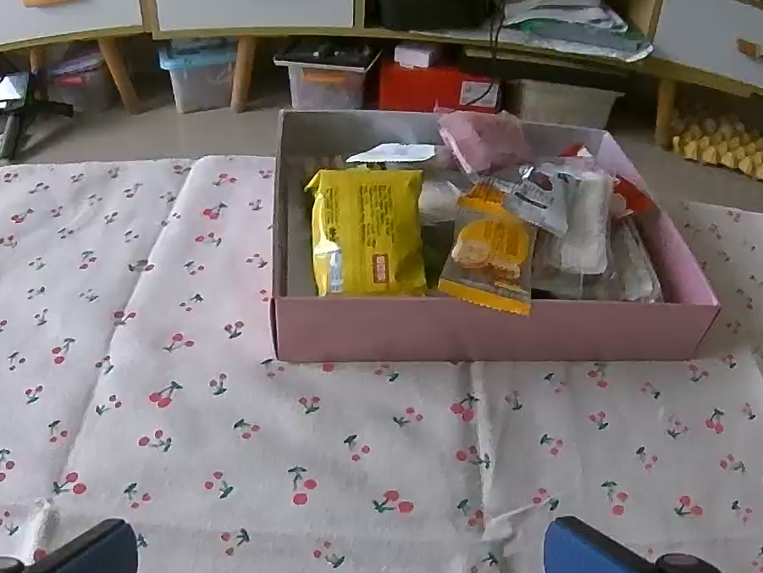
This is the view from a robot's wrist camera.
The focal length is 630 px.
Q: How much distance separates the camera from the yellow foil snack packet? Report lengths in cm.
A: 30.2 centimeters
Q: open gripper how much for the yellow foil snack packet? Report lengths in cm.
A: 5.4 centimeters
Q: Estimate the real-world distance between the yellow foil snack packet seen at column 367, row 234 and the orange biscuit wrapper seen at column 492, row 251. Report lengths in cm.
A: 6.3 centimeters
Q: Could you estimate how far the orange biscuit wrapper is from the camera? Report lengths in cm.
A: 30.5 centimeters
